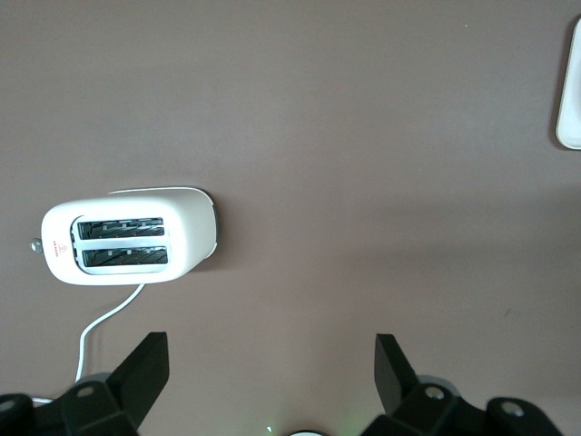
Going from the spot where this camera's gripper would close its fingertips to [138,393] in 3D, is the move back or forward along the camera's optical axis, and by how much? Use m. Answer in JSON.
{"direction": "back", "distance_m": 0.041}

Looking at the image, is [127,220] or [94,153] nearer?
[127,220]

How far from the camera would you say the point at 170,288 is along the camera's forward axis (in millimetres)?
683

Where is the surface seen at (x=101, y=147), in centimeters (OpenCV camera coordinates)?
(-35.6, -13.8, 64.7)

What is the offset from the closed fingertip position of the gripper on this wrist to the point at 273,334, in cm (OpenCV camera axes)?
(-2.8, 15.8, 52.2)

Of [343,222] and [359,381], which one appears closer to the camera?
[343,222]

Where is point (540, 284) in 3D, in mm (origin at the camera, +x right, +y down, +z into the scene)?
(456, 116, 643)

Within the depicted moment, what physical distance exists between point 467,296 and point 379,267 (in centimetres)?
17.4

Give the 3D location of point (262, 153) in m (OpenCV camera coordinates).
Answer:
(-0.055, -0.124, 0.633)

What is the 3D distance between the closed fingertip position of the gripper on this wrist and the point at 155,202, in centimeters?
39.9

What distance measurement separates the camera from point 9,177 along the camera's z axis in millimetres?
665

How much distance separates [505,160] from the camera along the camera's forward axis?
612 millimetres

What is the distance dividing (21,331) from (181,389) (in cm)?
34.8

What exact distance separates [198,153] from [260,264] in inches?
9.28

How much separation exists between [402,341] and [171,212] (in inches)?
19.16

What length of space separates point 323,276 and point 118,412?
584 mm

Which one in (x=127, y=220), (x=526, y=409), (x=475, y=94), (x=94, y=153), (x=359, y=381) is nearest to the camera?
(x=526, y=409)

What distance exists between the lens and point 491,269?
2.111ft

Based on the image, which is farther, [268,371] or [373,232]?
[268,371]

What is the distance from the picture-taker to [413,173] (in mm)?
624

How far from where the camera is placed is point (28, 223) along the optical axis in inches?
26.67

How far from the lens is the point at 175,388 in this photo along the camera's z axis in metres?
0.716

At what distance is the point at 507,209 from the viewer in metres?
0.625

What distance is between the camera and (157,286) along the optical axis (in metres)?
0.684

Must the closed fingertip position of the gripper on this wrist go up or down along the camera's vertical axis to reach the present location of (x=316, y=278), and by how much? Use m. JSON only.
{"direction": "down", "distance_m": 0.044}

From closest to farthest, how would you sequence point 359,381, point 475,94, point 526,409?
1. point 526,409
2. point 475,94
3. point 359,381

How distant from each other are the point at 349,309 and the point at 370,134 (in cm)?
32.5
